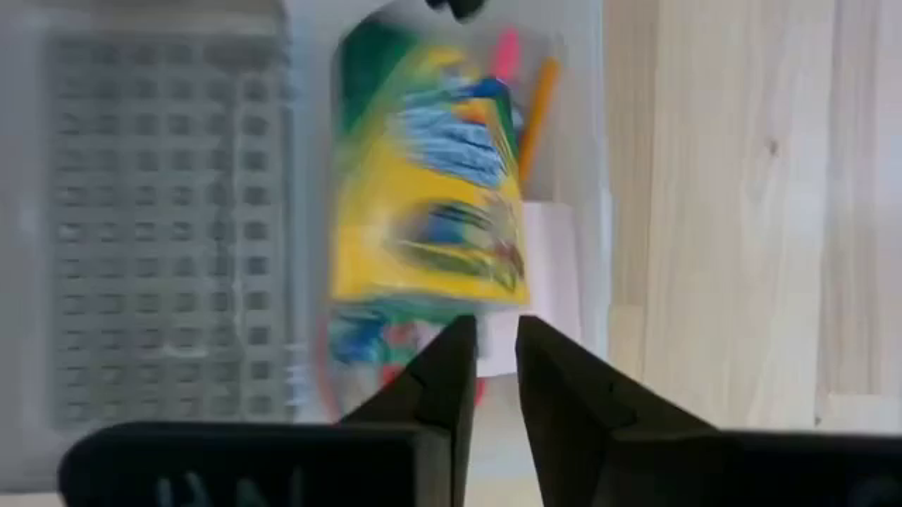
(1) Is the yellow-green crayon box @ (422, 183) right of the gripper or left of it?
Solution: The yellow-green crayon box @ (422, 183) is positioned to the gripper's left.
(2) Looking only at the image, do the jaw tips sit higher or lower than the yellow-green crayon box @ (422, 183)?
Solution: The jaw tips are lower in the image.
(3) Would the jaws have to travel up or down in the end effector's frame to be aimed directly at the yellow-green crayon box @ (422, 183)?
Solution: For pointing at the yellow-green crayon box @ (422, 183), the required vertical shift in the end effector's frame is up.
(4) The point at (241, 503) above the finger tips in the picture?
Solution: No.
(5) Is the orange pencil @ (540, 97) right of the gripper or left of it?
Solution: The orange pencil @ (540, 97) is positioned to the gripper's right.
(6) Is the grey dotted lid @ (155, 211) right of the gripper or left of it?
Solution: The grey dotted lid @ (155, 211) is positioned to the gripper's left.
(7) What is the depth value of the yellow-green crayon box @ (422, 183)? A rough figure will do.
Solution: Looking through the camera, the yellow-green crayon box @ (422, 183) is about 7 inches away.
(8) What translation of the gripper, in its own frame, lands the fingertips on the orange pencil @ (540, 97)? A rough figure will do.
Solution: Measured from the fingertips in the gripper's frame, the orange pencil @ (540, 97) lies 1 inch right, 2 inches up and 6 inches forward.
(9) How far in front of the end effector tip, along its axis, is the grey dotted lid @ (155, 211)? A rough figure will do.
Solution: Only counting the approach direction, the grey dotted lid @ (155, 211) is forward of the fingertip plane by 4 inches.
